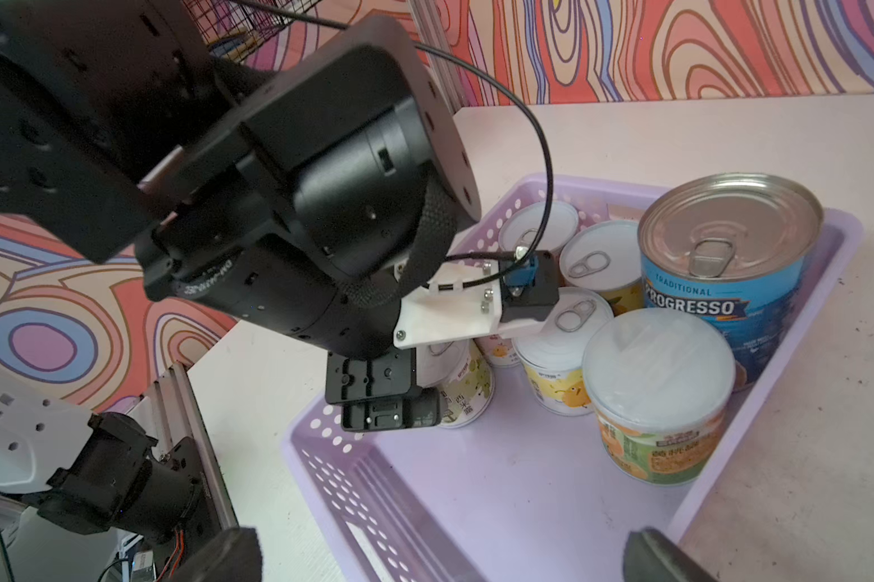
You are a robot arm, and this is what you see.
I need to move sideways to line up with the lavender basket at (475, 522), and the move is 0.8 inches to the right.
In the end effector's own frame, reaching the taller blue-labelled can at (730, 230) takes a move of 6.5 inches to the right, 1.6 inches up and 6.4 inches forward.
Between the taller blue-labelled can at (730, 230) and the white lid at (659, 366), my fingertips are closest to the white lid.
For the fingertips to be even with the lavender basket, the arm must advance 5.4 inches.
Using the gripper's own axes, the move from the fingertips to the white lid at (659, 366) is 4.7 inches to the right, 0.9 inches down and 4.9 inches forward.
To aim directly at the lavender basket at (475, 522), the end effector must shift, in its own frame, down.
